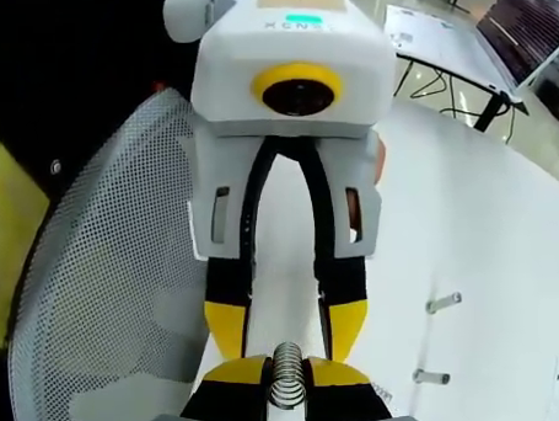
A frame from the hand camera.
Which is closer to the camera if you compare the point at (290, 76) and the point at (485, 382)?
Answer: the point at (290, 76)
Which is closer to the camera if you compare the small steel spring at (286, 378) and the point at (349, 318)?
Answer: the small steel spring at (286, 378)
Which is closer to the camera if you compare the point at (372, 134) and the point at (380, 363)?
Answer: the point at (372, 134)
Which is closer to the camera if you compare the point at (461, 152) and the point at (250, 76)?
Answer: the point at (250, 76)
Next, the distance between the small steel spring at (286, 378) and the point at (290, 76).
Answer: approx. 113 mm
